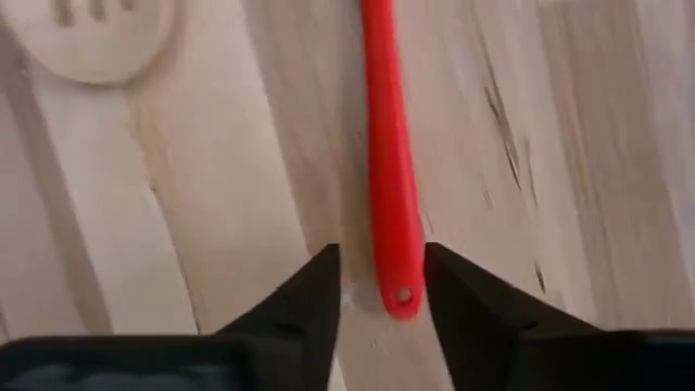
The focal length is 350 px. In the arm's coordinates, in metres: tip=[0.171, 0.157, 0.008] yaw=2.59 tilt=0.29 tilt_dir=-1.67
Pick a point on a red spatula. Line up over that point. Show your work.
Red spatula: at (388, 163)
Where the gripper would land: (389, 244)
Gap right in the image ~ -0.001 m
Gap up in the image ~ 0.029 m
Image right, in the arm's axes = (cos(yaw), sin(yaw)) = (cos(2.59), sin(2.59)) = (-0.852, 0.524)
Image up, in the arm's axes = (-sin(yaw), cos(yaw)) = (-0.524, -0.852)
Move = gap right * image right + gap up * image up = -0.001 * (-0.852, 0.524) + 0.029 * (-0.524, -0.852) = (-0.014, -0.025) m
Goal = tip + move = (0.171, 0.157) + (-0.014, -0.025) = (0.157, 0.132) m
Length of the move = sqrt((-0.014)**2 + (-0.025)**2) = 0.029 m
Lined up already (within 0.02 m)? 0.029 >= 0.02, so no
